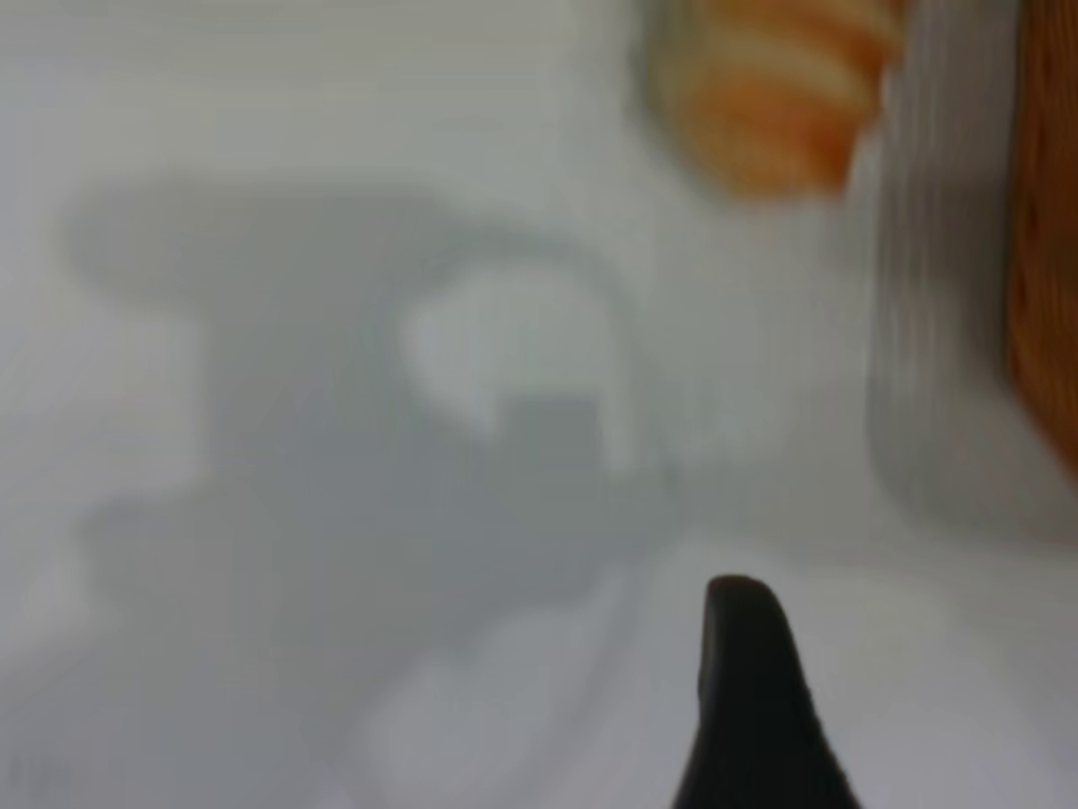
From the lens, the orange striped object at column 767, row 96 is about 251 mm away.
